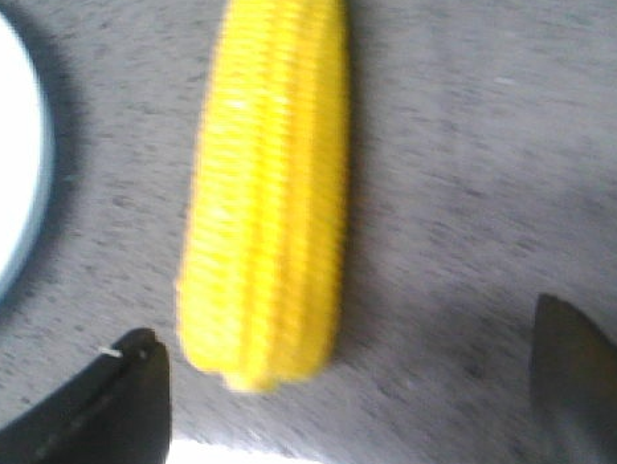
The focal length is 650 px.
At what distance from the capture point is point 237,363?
0.197 metres

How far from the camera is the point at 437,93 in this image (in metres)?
0.246

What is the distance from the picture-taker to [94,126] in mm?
278

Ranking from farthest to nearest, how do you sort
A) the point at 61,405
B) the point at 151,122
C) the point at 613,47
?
the point at 151,122
the point at 613,47
the point at 61,405

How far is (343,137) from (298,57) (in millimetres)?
32

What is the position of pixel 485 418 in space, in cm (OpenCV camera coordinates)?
(5.8, 6.1, 21.7)

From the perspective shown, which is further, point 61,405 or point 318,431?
point 318,431

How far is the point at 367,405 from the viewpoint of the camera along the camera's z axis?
0.227 metres

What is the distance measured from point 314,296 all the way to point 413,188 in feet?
0.202

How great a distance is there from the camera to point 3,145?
0.903ft

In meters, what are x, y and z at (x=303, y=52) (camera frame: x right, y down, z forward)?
(-0.002, -0.061, 0.219)

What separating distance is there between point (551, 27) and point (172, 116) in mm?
154

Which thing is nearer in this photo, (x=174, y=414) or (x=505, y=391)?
(x=505, y=391)

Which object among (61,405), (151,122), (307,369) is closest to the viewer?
(61,405)

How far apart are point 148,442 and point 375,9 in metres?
0.203

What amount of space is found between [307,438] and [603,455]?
149mm

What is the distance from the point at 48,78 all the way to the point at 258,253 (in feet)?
0.499

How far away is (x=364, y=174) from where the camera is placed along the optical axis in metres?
0.246

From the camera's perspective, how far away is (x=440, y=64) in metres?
0.248

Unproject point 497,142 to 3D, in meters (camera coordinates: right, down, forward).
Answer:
(0.070, -0.033, 0.236)

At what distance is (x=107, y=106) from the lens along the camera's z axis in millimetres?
279

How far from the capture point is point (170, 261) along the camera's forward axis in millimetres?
256

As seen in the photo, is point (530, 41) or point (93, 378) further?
point (530, 41)
